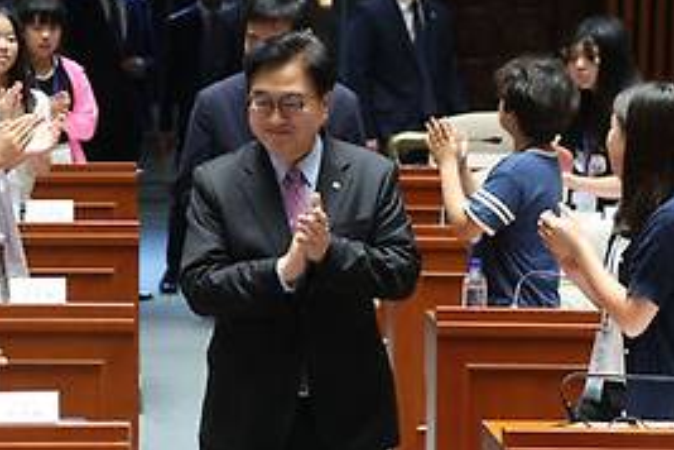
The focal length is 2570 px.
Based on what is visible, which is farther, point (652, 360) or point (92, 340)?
point (92, 340)

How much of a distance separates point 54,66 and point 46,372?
257cm

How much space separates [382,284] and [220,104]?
2.22 metres

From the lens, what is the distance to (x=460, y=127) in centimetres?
1005

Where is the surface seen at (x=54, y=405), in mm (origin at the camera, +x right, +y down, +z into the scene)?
(-605, 386, 5482)

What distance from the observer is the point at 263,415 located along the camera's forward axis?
16.8ft

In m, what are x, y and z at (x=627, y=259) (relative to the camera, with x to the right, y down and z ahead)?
(0.61, 0.07, 5.40)

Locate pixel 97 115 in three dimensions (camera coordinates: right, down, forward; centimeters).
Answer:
(-98, -45, 1045)

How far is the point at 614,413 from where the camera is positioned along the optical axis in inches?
219

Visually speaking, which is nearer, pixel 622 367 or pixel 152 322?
pixel 622 367

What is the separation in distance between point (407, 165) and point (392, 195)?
16.0 feet

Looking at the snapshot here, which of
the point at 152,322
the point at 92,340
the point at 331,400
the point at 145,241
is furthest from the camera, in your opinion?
the point at 145,241

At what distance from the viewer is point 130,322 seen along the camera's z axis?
6.74m

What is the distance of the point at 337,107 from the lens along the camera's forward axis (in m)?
7.48

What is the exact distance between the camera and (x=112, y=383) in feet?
22.2

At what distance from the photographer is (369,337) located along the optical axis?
16.9ft

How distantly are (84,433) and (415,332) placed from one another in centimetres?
262

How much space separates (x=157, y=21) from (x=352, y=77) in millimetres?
5304

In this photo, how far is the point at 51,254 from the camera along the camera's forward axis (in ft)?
27.3

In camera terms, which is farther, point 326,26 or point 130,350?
point 326,26

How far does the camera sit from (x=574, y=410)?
583 centimetres

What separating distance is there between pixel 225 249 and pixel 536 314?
161 centimetres

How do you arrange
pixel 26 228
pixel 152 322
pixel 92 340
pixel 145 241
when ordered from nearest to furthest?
pixel 92 340 → pixel 26 228 → pixel 152 322 → pixel 145 241
